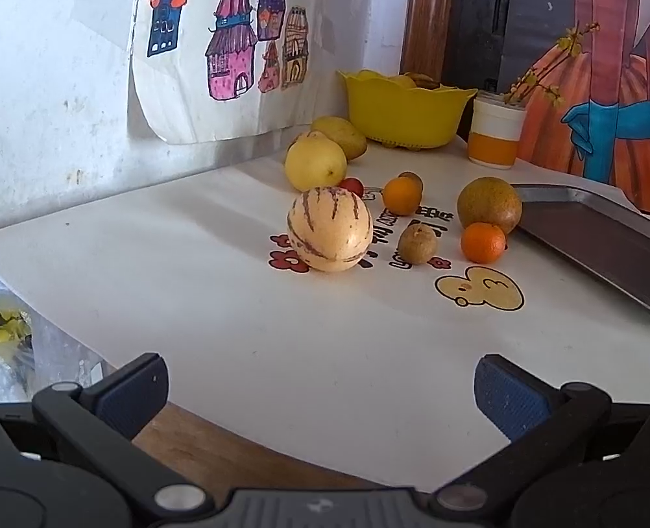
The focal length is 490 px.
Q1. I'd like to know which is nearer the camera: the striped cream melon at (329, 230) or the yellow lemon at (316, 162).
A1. The striped cream melon

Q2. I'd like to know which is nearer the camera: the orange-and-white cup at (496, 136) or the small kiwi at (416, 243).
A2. The small kiwi

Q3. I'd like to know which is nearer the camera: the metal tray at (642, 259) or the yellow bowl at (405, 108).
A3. The metal tray

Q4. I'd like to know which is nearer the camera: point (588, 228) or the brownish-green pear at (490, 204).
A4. The brownish-green pear at (490, 204)

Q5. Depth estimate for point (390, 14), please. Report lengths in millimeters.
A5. 781 mm

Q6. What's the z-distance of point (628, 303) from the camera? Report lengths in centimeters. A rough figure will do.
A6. 31 cm

